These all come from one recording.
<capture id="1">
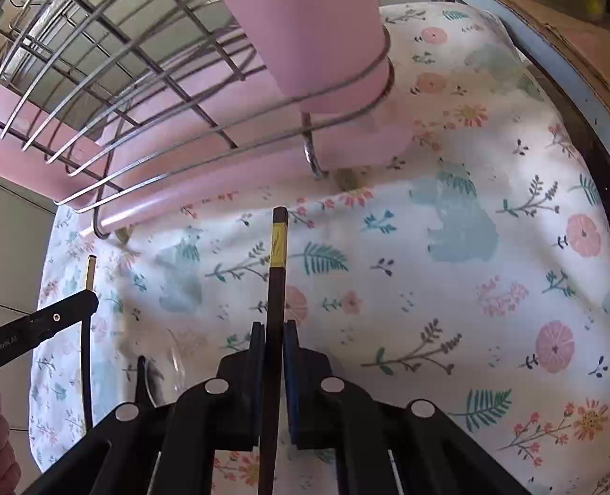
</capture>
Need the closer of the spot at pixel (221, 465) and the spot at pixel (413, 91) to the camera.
The spot at pixel (221, 465).

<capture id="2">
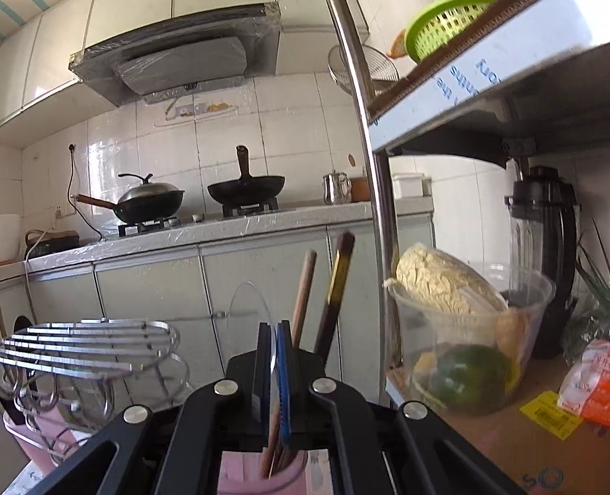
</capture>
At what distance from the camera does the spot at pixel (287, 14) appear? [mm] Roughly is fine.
940 mm.

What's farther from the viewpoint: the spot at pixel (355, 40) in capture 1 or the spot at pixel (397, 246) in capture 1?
The spot at pixel (397, 246) in capture 1.

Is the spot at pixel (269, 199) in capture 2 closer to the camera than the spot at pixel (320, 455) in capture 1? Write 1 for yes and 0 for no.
0

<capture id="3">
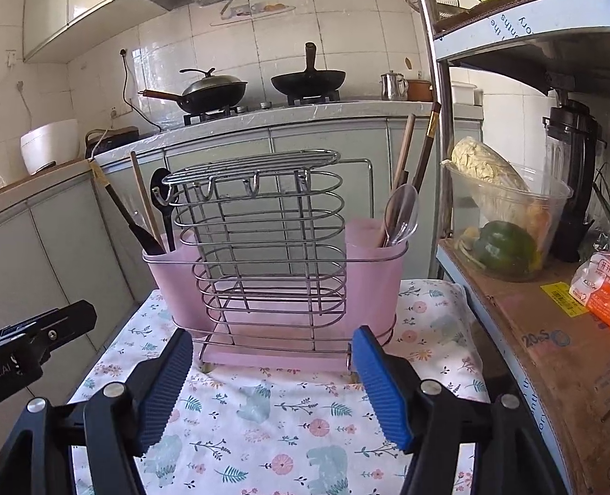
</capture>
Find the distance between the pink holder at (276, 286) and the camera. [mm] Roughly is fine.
410 mm.

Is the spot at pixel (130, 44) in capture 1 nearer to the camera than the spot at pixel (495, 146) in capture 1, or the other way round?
The spot at pixel (130, 44) in capture 1.

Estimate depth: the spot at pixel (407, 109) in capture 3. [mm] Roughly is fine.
850 mm.

